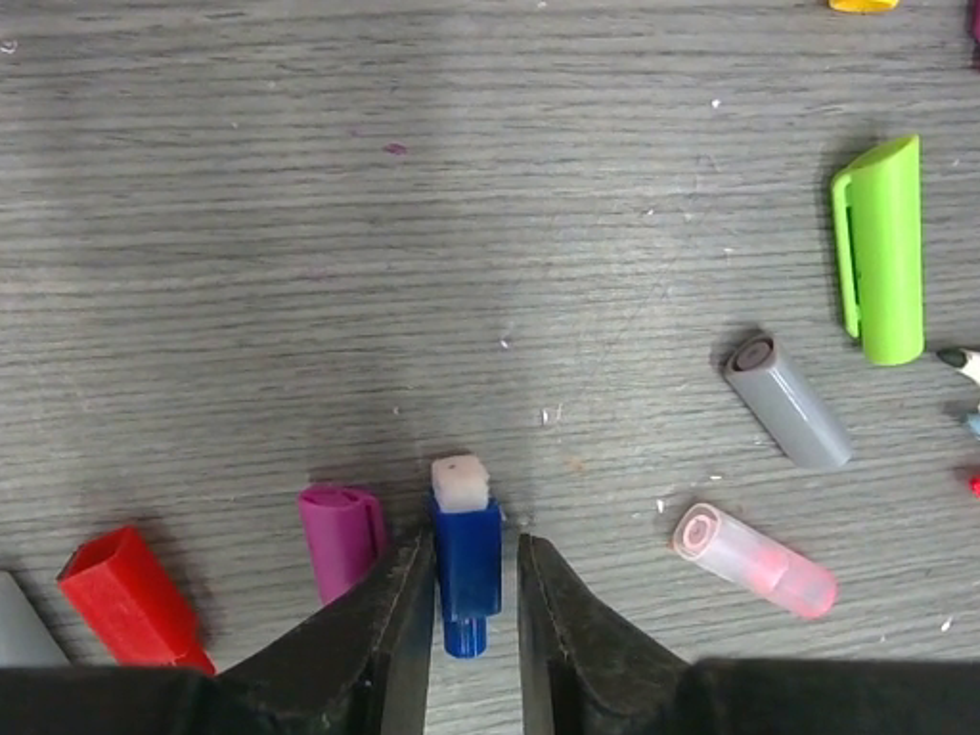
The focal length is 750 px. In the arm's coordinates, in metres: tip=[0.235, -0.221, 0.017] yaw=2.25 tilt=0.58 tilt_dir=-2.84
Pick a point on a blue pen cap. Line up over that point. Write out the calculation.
Blue pen cap: pixel (471, 534)
Where the gripper would land: (472, 548)
Offset right in the image ~ -0.002 m
Offset up in the image ~ 0.005 m
Image right, in the arm's axes = (cos(yaw), sin(yaw)) = (cos(2.25), sin(2.25)) = (-0.628, 0.778)
Image up, in the arm's axes = (-sin(yaw), cos(yaw)) = (-0.778, -0.628)
Move = offset right * image right + offset up * image up = -0.002 * (-0.628, 0.778) + 0.005 * (-0.778, -0.628) = (-0.003, -0.005) m
Target = tip + move = (0.235, -0.221) + (-0.003, -0.005) = (0.232, -0.226) m
Distance to move = sqrt((-0.003)**2 + (-0.005)**2) = 0.006 m
Lined up already (within 0.02 m)? 0.006 < 0.02, so yes
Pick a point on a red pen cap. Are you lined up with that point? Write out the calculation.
Red pen cap: pixel (113, 582)
Where the gripper would land: (472, 548)
Offset right in the image ~ -0.064 m
Offset up in the image ~ 0.003 m
Image right, in the arm's axes = (cos(yaw), sin(yaw)) = (cos(2.25), sin(2.25)) = (-0.628, 0.778)
Image up, in the arm's axes = (-sin(yaw), cos(yaw)) = (-0.778, -0.628)
Move = offset right * image right + offset up * image up = -0.064 * (-0.628, 0.778) + 0.003 * (-0.778, -0.628) = (0.038, -0.052) m
Target = tip + move = (0.235, -0.221) + (0.038, -0.052) = (0.273, -0.273) m
Distance to move = sqrt(0.038**2 + (-0.052)**2) = 0.064 m
Lined up (within 0.02 m)? 0.064 >= 0.02, so no
